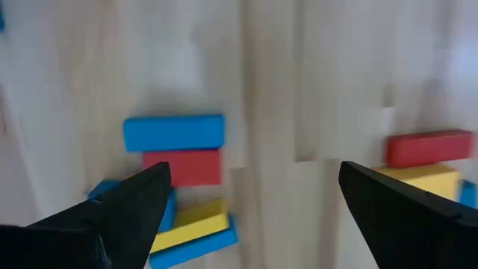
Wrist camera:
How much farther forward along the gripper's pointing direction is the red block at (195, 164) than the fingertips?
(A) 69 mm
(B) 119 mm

(A)

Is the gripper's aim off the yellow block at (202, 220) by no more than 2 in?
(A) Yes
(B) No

(B)

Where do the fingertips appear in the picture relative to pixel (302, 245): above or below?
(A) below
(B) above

(B)

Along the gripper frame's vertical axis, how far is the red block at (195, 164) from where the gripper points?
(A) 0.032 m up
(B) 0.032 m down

(B)

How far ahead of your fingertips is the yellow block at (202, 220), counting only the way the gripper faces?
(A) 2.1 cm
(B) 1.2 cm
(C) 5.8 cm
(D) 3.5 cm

(C)

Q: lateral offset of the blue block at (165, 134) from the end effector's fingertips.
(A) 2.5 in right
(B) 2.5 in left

(B)

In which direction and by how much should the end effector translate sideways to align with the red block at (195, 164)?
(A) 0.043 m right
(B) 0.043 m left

(B)

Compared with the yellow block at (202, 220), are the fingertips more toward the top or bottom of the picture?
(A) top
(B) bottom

(A)

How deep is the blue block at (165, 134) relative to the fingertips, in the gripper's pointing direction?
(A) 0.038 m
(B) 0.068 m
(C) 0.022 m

(B)

